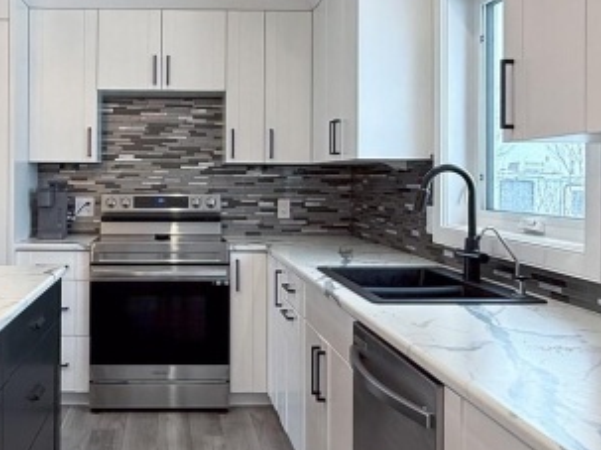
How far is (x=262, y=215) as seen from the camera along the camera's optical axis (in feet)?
13.8

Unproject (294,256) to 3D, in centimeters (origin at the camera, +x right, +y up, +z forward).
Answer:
(-6, -13, 310)

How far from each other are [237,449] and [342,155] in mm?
1459

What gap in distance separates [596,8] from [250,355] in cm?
272

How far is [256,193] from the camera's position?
4188mm

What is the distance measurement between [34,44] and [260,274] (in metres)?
1.88

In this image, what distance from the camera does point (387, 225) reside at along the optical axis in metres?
3.62

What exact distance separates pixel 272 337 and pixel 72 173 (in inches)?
65.0

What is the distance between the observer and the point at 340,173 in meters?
4.27

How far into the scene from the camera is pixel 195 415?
3575mm

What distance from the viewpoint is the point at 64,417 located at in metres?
3.40

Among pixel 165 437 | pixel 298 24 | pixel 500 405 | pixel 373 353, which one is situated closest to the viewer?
pixel 500 405

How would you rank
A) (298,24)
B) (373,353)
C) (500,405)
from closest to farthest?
(500,405) → (373,353) → (298,24)

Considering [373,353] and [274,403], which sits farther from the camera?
[274,403]

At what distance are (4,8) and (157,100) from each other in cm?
108

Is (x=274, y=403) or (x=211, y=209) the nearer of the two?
(x=274, y=403)

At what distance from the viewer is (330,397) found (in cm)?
225

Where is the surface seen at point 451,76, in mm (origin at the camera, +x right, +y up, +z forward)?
(579, 622, 2849)

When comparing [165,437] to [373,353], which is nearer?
[373,353]

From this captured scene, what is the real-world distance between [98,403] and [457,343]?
2508mm

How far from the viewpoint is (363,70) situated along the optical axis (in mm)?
2917

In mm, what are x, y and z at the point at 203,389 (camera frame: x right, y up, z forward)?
(-554, -862, 3567)

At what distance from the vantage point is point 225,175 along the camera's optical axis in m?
4.15
